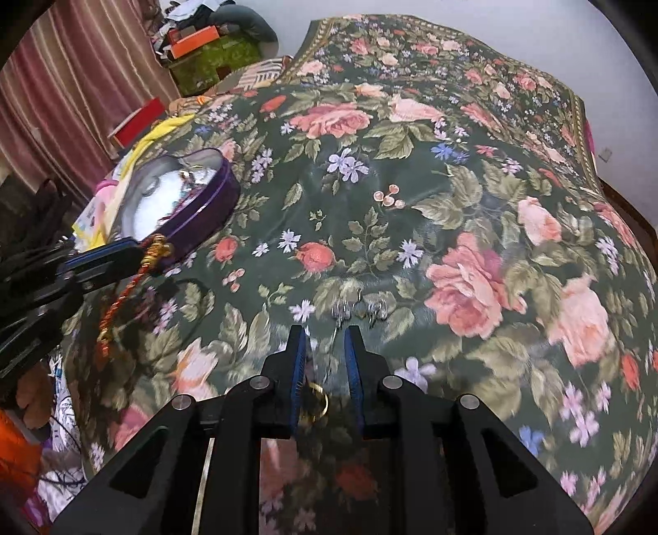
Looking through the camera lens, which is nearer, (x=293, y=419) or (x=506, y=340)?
(x=293, y=419)

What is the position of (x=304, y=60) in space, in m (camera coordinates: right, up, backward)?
(-0.034, 0.455, -0.404)

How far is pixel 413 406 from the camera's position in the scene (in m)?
0.067

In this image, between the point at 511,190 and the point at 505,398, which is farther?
the point at 511,190

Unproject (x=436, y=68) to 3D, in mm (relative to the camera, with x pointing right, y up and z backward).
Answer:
(233, 408, -346)

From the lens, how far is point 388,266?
138 mm

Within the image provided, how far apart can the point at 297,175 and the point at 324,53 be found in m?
0.455

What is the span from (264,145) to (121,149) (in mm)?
1110

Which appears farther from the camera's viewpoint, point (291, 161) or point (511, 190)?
point (291, 161)

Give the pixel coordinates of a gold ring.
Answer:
(315, 405)

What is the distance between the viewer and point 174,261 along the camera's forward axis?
0.164m

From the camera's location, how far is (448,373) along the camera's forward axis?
0.099 m

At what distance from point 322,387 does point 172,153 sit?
0.913 feet

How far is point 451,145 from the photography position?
0.144 m

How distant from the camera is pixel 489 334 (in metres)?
0.099

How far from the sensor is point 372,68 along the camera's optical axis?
0.393m

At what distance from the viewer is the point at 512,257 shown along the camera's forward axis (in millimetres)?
113

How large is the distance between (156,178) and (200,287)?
0.400 ft
